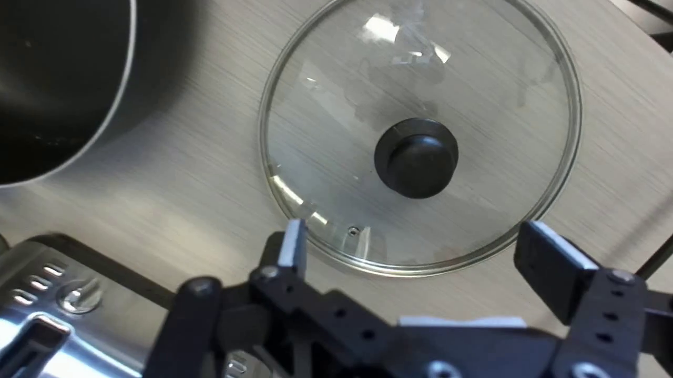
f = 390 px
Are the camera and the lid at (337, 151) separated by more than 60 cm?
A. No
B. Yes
A
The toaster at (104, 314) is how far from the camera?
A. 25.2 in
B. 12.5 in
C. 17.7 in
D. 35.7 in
B
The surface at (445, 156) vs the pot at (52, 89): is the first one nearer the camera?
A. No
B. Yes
B
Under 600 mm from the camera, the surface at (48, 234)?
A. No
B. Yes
B
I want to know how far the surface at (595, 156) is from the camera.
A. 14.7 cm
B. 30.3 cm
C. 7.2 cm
B
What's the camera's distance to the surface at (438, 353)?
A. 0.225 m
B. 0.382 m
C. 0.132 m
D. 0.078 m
D
